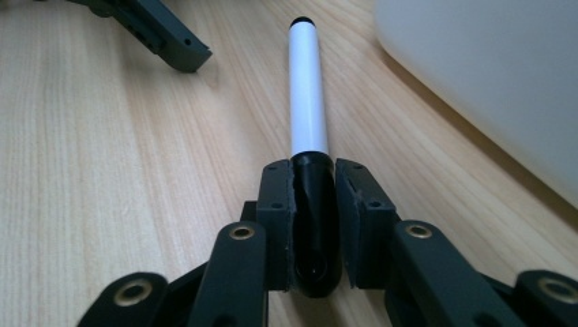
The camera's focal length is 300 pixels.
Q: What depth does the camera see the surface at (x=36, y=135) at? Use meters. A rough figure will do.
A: Close to 0.14 meters.
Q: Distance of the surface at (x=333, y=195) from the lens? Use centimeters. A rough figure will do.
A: 9 centimeters or so.
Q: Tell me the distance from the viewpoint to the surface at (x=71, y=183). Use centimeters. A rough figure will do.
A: The surface at (x=71, y=183) sits about 12 centimeters away.
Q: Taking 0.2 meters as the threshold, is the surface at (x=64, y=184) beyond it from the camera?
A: Nope
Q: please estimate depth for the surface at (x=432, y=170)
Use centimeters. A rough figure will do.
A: Somewhere near 12 centimeters.
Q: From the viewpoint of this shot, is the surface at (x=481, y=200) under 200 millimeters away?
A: Yep
